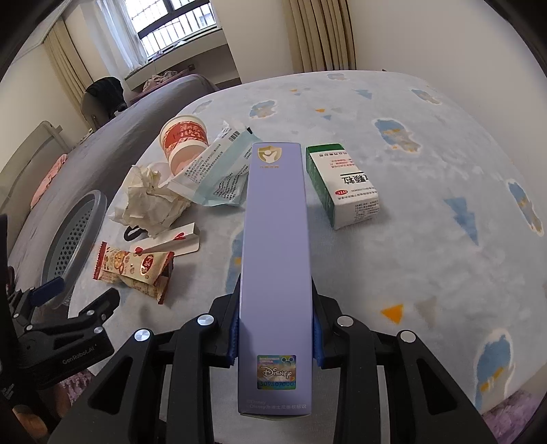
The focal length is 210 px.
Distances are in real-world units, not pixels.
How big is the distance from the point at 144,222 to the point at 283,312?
162 mm

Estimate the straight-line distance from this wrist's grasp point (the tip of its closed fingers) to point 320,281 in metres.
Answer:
0.035

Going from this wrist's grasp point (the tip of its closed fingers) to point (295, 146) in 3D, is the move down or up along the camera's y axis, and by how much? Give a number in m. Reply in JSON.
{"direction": "up", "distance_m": 0.092}

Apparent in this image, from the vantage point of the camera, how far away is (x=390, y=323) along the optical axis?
0.116 metres

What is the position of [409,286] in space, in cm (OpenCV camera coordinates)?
(9.7, 3.8, 12.6)

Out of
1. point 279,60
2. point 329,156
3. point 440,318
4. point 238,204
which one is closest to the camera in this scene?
point 440,318

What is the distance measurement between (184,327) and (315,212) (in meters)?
0.141

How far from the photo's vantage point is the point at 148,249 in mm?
184

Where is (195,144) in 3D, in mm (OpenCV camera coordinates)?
(-92, -102, 213)

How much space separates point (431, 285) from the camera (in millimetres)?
120

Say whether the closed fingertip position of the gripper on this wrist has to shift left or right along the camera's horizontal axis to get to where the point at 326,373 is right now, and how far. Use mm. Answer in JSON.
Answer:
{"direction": "right", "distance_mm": 31}

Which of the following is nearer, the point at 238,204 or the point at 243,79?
the point at 238,204

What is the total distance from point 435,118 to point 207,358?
0.408m

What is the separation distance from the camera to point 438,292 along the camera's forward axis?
0.116 meters

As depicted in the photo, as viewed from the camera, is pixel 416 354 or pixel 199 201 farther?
pixel 199 201

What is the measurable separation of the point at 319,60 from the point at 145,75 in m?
1.931

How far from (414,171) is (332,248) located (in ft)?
0.432

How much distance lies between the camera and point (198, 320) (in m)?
0.074

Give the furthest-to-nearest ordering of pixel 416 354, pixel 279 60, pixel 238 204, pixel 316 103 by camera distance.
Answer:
1. pixel 279 60
2. pixel 316 103
3. pixel 238 204
4. pixel 416 354

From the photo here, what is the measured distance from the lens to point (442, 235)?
5.40 inches

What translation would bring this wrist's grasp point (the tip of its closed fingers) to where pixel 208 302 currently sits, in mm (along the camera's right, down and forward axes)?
(-54, 18, 25)

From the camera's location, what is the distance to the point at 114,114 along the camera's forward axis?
4.468 feet

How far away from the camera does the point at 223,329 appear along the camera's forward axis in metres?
0.075

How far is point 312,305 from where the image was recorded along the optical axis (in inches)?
3.53

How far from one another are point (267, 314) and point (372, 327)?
0.080 meters

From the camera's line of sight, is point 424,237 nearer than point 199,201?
Yes

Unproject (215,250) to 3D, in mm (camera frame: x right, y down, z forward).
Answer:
(-52, 15, 181)
